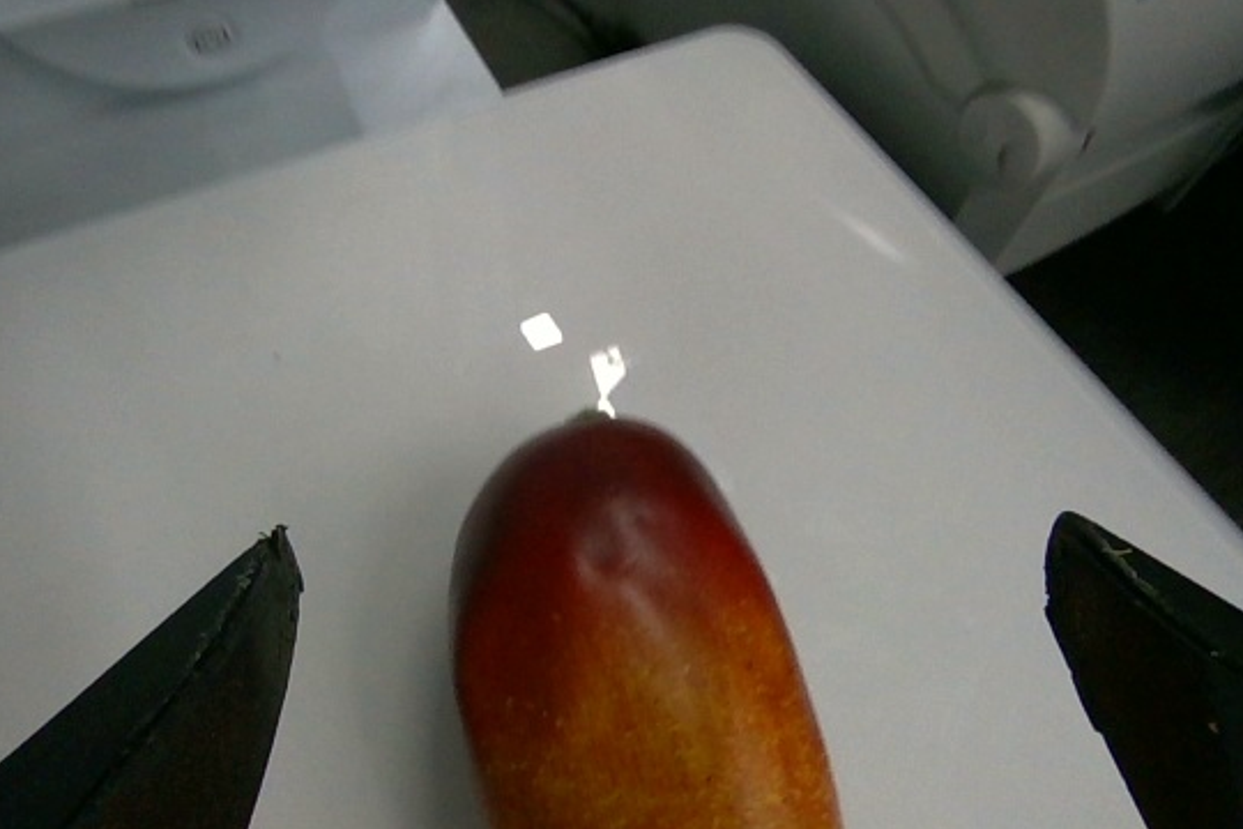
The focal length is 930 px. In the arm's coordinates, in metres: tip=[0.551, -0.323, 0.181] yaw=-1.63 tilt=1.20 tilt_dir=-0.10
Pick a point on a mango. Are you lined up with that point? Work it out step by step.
Mango: at (634, 689)
Where the gripper would land if it went straight down: (623, 698)
Offset right in the picture ≈ 0.002 m
Offset up in the picture ≈ 0.002 m
Picture right, in the arm's axes = (cos(yaw), sin(yaw)) = (cos(-1.63), sin(-1.63)) = (-0.059, -0.998)
Picture up, in the arm's axes = (-sin(yaw), cos(yaw)) = (0.998, -0.059)
Move = offset right · picture right + offset up · picture up = 0.002 · (-0.059, -0.998) + 0.002 · (0.998, -0.059) = (0.002, -0.002) m
Goal = tip + move = (0.551, -0.323) + (0.002, -0.002) = (0.553, -0.325) m
Length of the move = √(0.002² + (-0.002)²) = 0.003 m
Lined up (within 0.02 m)? 0.003 < 0.02, so yes
